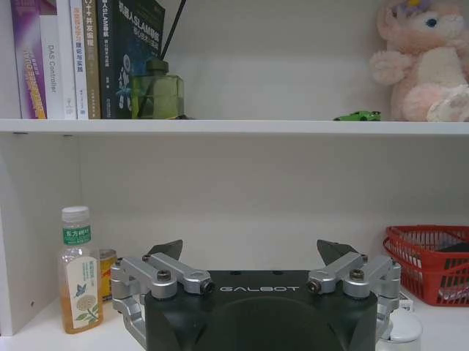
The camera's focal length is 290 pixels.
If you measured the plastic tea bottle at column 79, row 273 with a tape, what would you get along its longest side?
0.206 meters

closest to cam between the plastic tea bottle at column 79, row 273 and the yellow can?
the plastic tea bottle

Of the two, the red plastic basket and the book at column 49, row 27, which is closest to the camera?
the book

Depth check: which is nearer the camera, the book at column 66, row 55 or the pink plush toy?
the book

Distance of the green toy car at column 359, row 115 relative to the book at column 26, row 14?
0.577 meters

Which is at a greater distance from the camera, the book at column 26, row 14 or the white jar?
the book

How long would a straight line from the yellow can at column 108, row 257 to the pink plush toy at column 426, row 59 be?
0.735 meters

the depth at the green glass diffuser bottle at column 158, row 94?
0.533 meters

